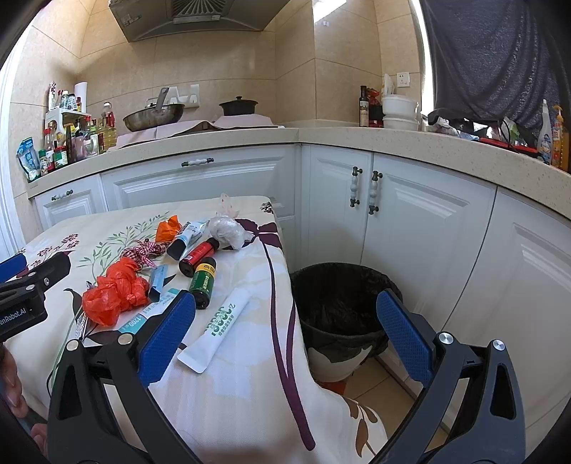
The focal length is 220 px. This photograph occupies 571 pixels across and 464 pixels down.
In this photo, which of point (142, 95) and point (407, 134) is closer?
point (407, 134)

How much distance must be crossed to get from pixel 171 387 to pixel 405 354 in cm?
15.3

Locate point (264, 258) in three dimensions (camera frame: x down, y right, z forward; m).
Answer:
(0.036, -0.028, 0.280)

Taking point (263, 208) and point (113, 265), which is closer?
point (113, 265)

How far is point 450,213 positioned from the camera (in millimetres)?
358

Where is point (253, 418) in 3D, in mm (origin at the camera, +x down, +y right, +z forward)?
(120, -21, 101)

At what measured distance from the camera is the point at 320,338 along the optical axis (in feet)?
1.19

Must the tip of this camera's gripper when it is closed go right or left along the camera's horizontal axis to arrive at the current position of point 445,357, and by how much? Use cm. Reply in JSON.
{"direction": "right", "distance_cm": 5.4}

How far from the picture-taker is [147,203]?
69.1cm

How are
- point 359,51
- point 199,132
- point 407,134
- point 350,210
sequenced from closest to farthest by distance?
point 407,134 < point 350,210 < point 199,132 < point 359,51

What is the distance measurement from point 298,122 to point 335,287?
859 millimetres

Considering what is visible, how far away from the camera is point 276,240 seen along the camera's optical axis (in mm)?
325

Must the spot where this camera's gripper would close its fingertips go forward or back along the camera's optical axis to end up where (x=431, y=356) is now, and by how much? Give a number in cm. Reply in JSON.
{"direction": "back", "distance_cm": 7.2}

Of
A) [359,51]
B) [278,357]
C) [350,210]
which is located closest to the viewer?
[278,357]

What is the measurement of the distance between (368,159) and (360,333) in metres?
0.46

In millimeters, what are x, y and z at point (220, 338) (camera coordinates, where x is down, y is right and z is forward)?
(88, -54, 158)

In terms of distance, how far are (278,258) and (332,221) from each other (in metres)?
0.52

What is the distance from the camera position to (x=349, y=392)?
1.885ft

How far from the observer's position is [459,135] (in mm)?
637

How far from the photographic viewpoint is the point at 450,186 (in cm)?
34.3

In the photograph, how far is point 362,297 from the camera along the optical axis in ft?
1.82

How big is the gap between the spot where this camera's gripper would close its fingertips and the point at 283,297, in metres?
0.09

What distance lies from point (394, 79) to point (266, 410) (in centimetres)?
133.9

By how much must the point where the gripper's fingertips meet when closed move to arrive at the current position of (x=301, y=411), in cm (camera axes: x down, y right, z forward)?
(8.1, 0.9, -2.3)

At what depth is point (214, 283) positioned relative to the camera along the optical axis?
233 millimetres

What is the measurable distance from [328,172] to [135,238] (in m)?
0.62

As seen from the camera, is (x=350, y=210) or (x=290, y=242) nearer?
(x=350, y=210)
